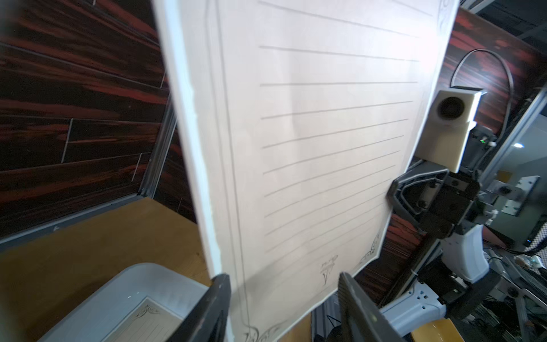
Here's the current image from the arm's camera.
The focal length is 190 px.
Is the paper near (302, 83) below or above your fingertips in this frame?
above
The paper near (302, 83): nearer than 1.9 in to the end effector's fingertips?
no
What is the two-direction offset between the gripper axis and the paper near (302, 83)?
0.4 in right and 3.2 in up
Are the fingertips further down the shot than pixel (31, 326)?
no
